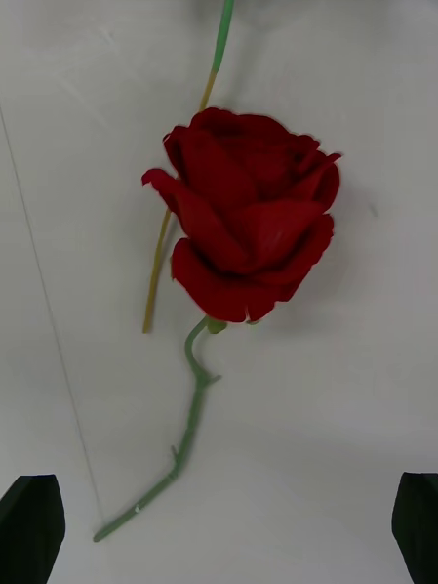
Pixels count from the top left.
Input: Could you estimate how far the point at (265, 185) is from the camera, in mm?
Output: Roughly 137 mm.
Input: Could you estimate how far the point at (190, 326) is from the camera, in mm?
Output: Roughly 221 mm.
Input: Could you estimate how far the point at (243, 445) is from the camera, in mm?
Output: Roughly 237 mm.
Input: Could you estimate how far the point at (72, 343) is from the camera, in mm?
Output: Roughly 238 mm.
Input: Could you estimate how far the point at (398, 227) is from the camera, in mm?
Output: Roughly 188 mm.
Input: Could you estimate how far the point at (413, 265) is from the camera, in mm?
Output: Roughly 192 mm.
